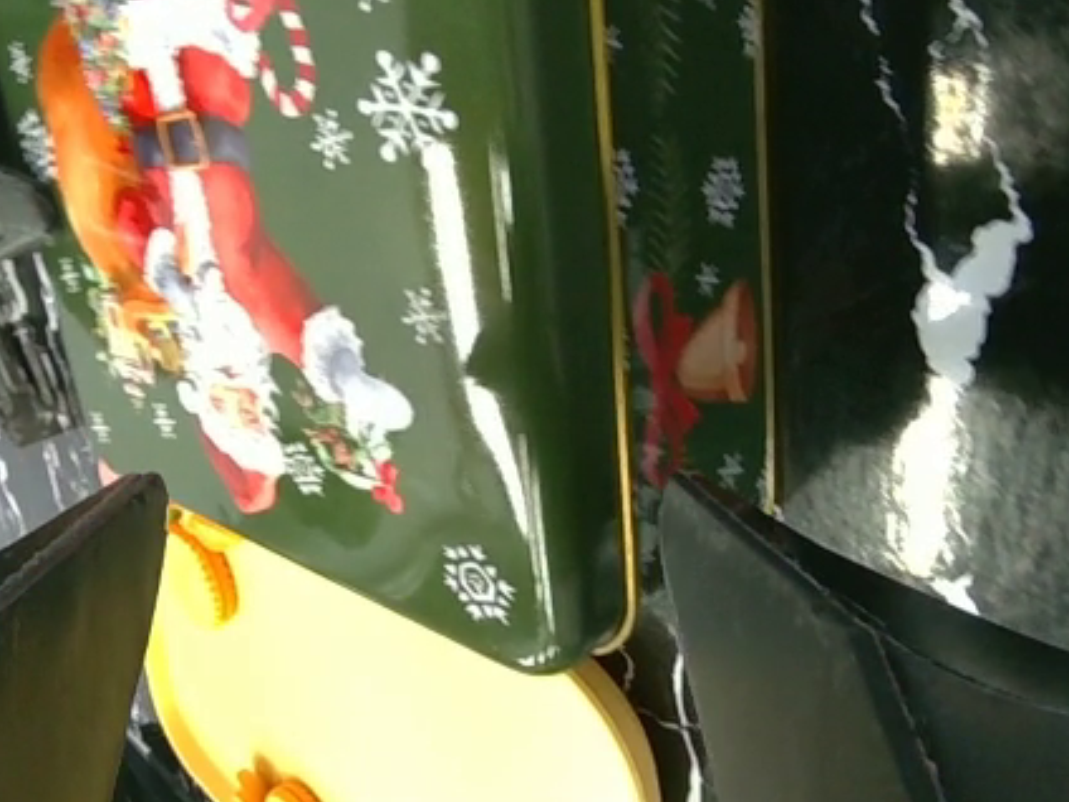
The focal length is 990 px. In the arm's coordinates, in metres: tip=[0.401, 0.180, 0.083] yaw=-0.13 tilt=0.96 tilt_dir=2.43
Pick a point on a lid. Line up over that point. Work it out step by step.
Lid: pixel (296, 61)
Where the gripper would land: (455, 472)
Gap right in the image ≈ -0.033 m
Gap up in the image ≈ 0.060 m
Image right, in the arm's axes = (cos(yaw), sin(yaw)) = (cos(-0.13), sin(-0.13)) = (0.992, -0.130)
Image up, in the arm's axes = (-sin(yaw), cos(yaw)) = (0.130, 0.992)
Move = gap right × image right + gap up × image up = -0.033 × (0.992, -0.130) + 0.060 × (0.130, 0.992) = (-0.025, 0.064) m
Target = tip + move = (0.401, 0.180) + (-0.025, 0.064) = (0.376, 0.244) m
Length of the move = √((-0.025)² + 0.064²) = 0.069 m
Lined up already (within 0.02 m)? 0.069 ≥ 0.02, so no
